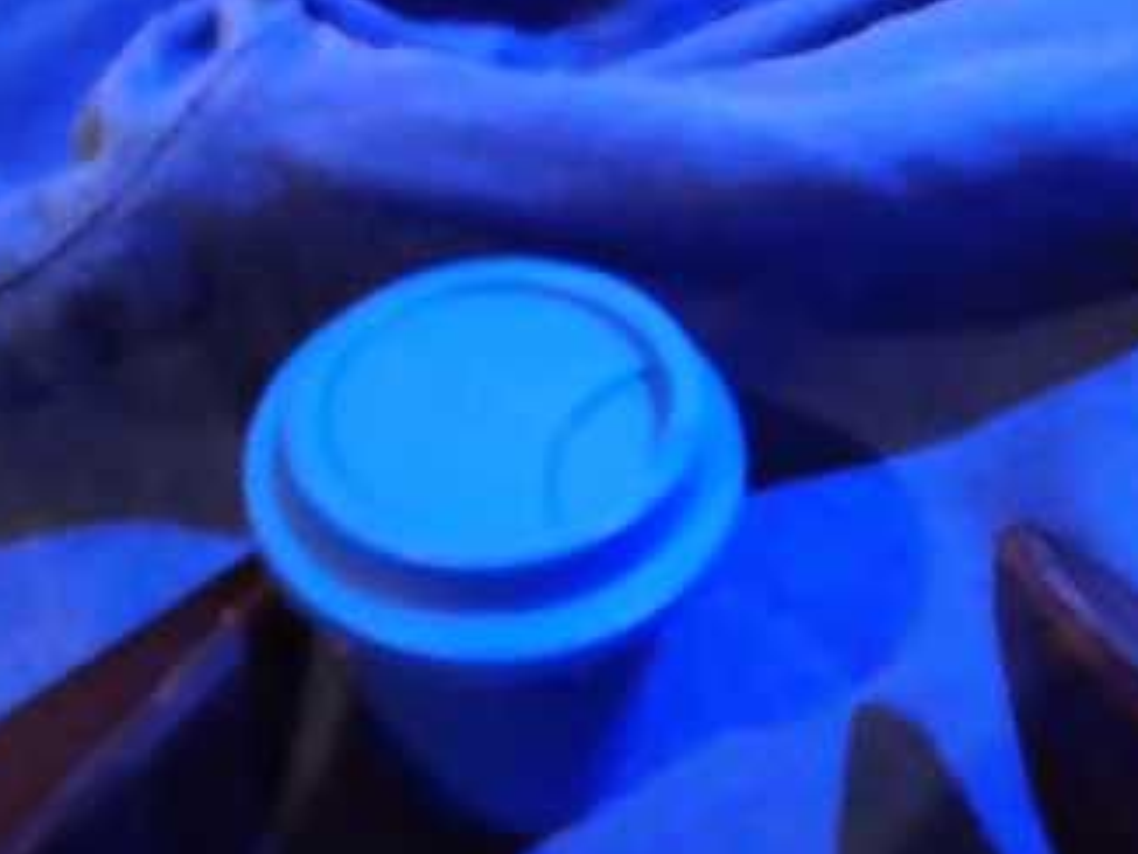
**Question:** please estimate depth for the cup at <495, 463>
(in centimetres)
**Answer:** 11.0 centimetres.

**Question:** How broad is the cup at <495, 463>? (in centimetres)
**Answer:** 3.3 centimetres.

